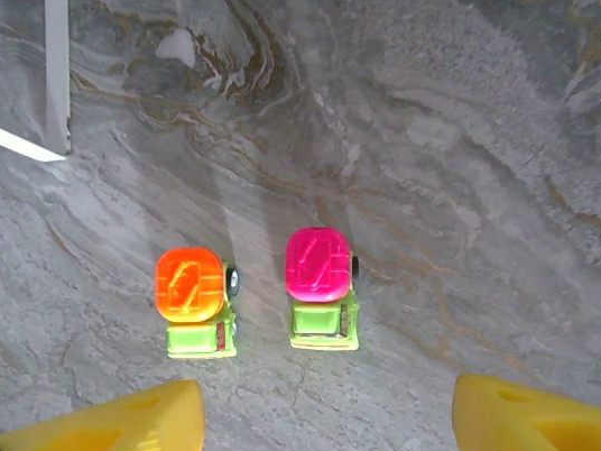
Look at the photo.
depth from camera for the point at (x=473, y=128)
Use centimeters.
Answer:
About 19.9 centimeters
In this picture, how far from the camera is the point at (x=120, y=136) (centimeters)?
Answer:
About 22.3 centimeters
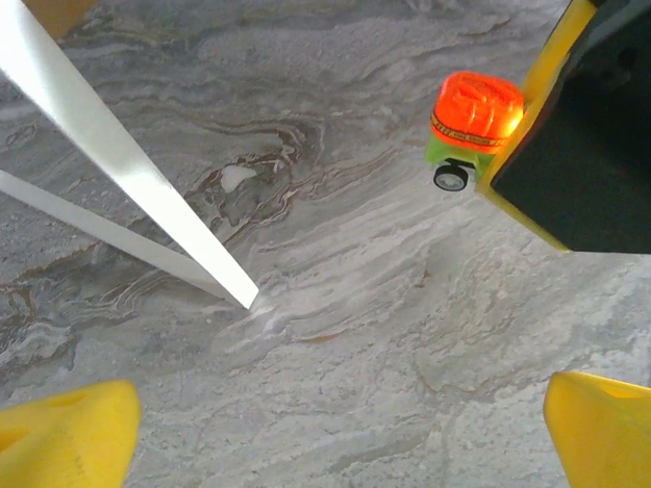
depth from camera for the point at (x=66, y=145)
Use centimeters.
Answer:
About 27.4 centimeters
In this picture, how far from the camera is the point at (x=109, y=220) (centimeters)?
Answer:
About 24.5 centimeters
